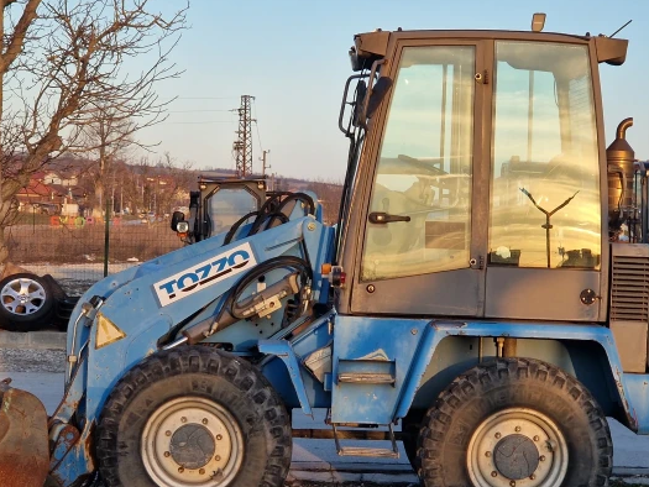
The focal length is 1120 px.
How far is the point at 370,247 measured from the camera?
660 cm

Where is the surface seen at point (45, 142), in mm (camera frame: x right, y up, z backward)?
(-4623, 1666, -18475)

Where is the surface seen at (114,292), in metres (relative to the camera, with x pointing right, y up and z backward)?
(-1.28, -0.30, -6.77)

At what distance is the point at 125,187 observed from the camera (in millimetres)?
45533

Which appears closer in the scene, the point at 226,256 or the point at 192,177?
the point at 226,256

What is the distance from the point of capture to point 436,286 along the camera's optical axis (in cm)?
658

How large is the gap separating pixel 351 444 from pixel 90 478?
5.23 feet

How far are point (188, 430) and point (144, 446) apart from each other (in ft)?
0.88

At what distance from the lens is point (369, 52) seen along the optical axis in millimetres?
6615

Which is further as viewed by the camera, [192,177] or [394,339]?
[192,177]

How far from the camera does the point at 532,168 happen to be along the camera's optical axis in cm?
664

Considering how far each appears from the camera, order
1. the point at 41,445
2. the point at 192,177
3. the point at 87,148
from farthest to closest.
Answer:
the point at 192,177 → the point at 87,148 → the point at 41,445

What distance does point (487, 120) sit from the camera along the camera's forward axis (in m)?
6.61

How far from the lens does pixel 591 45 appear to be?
6.62 m

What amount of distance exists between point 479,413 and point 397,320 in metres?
0.72

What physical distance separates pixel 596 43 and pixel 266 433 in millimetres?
2975

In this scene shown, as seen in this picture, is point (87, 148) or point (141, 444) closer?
point (141, 444)

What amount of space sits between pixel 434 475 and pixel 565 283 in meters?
1.36

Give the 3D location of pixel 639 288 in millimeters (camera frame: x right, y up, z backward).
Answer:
(1864, -268, -6644)

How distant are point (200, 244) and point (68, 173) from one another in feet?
40.8

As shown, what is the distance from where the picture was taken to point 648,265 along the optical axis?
21.8ft

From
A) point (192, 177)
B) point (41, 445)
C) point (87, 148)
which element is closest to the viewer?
point (41, 445)

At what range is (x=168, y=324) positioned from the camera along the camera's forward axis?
678cm
